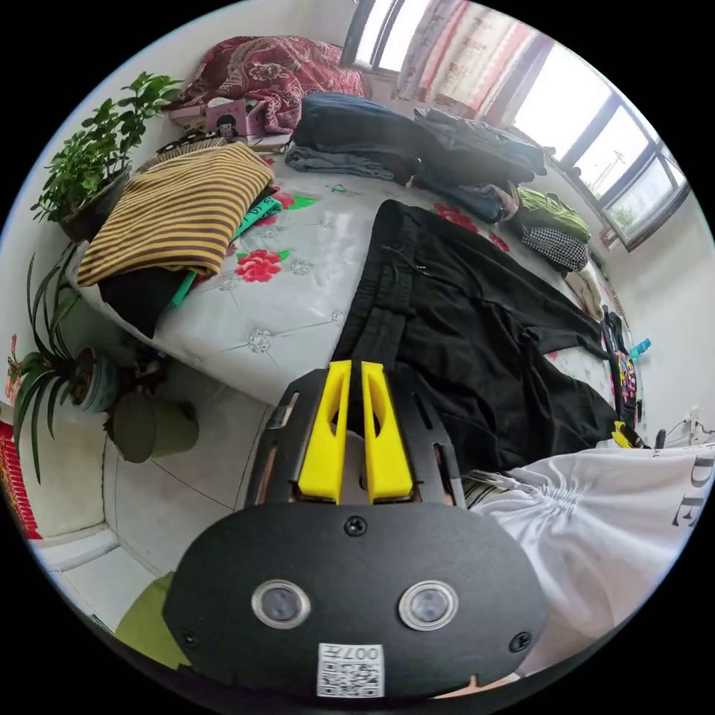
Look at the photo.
Which lies at a shorter distance from the camera: pixel x=199, y=433 or pixel x=392, y=205? Format: JSON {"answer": "pixel x=392, y=205"}
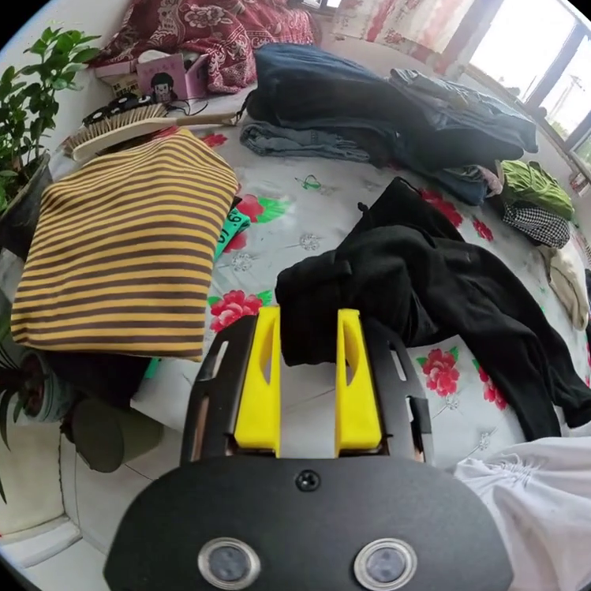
Which lies at a shorter distance from the camera: pixel x=185, y=287 or pixel x=456, y=396? Format: JSON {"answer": "pixel x=185, y=287"}
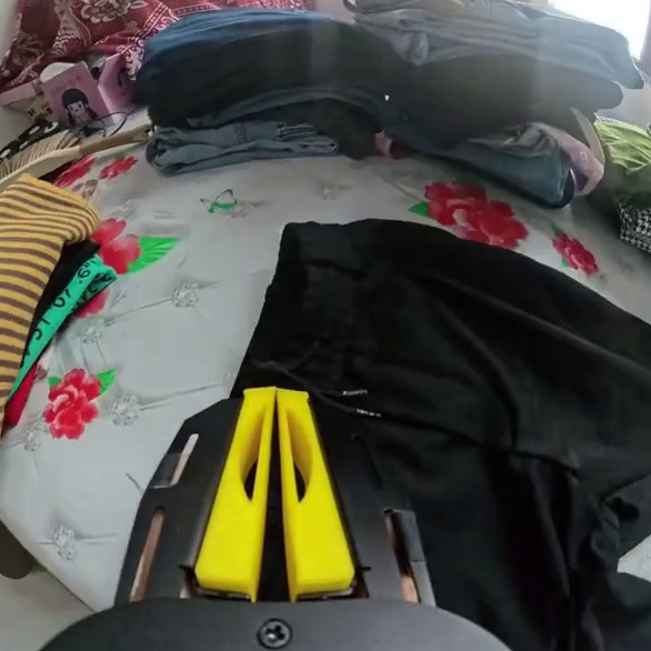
Which lies at a shorter distance from the camera: pixel x=464, y=182 or pixel x=399, y=301? Format: JSON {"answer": "pixel x=399, y=301"}
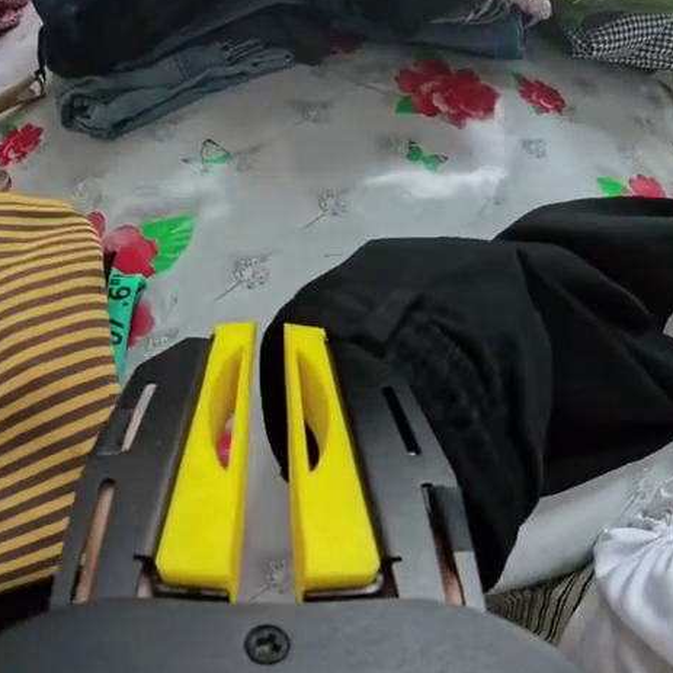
Which lies at a shorter distance from the camera: pixel x=425, y=26 or pixel x=560, y=77? Format: JSON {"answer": "pixel x=425, y=26"}
